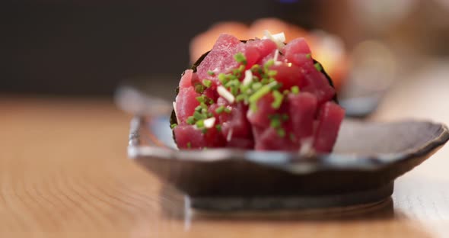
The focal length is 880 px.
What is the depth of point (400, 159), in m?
0.284
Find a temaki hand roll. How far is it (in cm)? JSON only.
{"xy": [256, 98], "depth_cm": 28.8}
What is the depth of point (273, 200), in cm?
28.4
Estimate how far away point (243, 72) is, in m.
0.306
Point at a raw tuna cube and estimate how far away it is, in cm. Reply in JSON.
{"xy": [328, 127], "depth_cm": 29.9}
